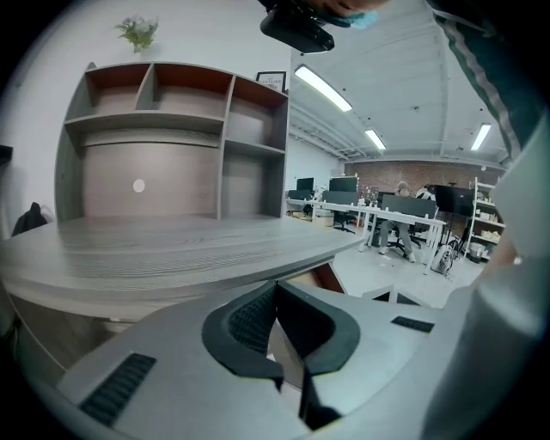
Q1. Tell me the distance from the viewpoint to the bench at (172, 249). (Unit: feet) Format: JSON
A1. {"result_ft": 0.6}

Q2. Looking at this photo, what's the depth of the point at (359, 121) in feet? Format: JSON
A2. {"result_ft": 8.4}

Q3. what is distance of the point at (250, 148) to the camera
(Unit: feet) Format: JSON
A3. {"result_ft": 1.5}

